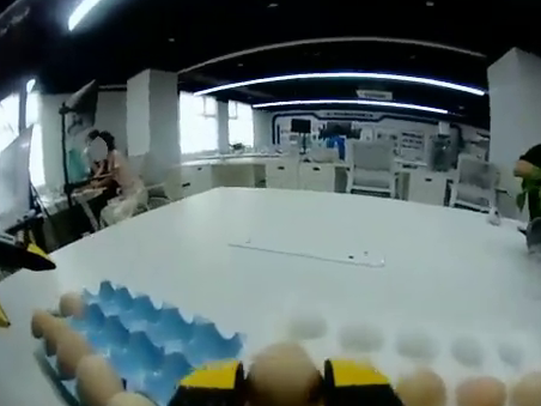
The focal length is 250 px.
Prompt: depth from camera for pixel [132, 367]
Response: Roughly 0.163 meters.

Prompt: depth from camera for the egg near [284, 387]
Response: Roughly 0.083 meters.

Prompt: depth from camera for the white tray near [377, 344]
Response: Roughly 0.174 meters.

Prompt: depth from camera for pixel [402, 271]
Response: Roughly 0.358 meters.

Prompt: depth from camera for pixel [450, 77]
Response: Roughly 3.482 meters.

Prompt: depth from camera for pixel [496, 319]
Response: Roughly 0.206 meters.

